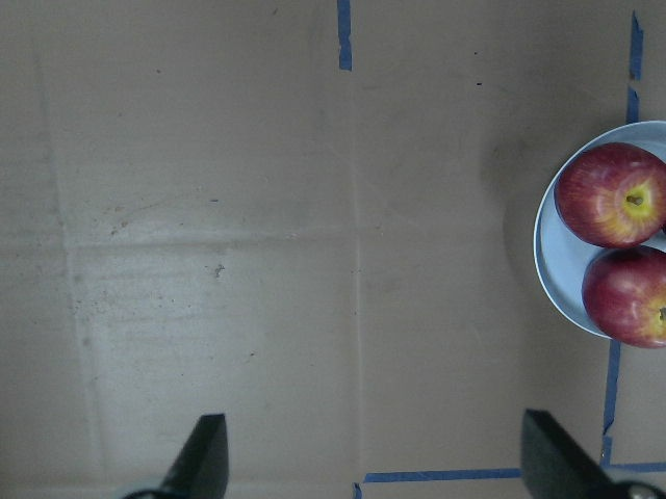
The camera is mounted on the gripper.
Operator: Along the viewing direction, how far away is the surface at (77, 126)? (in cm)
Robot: 39.7cm.
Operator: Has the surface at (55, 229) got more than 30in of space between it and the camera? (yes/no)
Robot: No.
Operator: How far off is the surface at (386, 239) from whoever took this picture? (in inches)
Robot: 16.3in.
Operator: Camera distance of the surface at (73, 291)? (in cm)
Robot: 42.3cm.
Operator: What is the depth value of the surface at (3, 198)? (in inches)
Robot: 16.1in.
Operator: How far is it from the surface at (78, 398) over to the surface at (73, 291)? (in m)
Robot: 0.102m.
